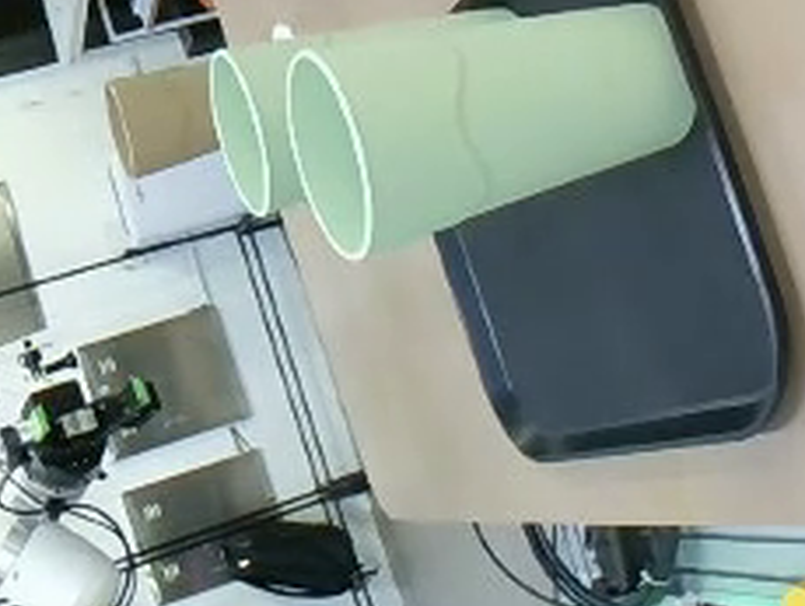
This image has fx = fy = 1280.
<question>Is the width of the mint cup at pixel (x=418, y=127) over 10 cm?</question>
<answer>no</answer>
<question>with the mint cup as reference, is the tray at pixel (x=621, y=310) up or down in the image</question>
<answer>down</answer>
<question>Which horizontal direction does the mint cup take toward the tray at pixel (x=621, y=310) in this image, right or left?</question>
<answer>right</answer>
